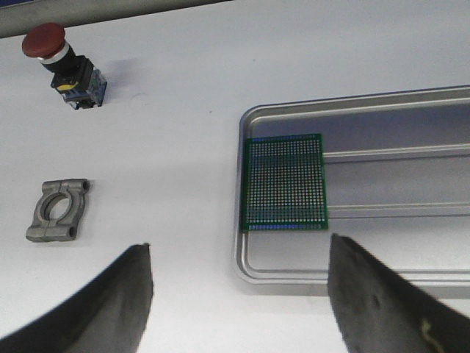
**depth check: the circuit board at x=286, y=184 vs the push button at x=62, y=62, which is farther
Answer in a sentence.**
Of the circuit board at x=286, y=184 and the push button at x=62, y=62, the more distant from the viewpoint is the push button.

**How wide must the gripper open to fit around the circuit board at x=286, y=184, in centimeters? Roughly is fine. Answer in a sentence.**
The span of the circuit board at x=286, y=184 from edge to edge is 6 centimeters.

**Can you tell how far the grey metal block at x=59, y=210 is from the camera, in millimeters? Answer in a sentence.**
Seen from the camera, the grey metal block at x=59, y=210 lies at a depth of 304 millimeters.

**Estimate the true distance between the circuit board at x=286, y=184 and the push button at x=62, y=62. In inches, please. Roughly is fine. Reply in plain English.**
Straight-line distance, the circuit board at x=286, y=184 to the push button at x=62, y=62: 9 inches.

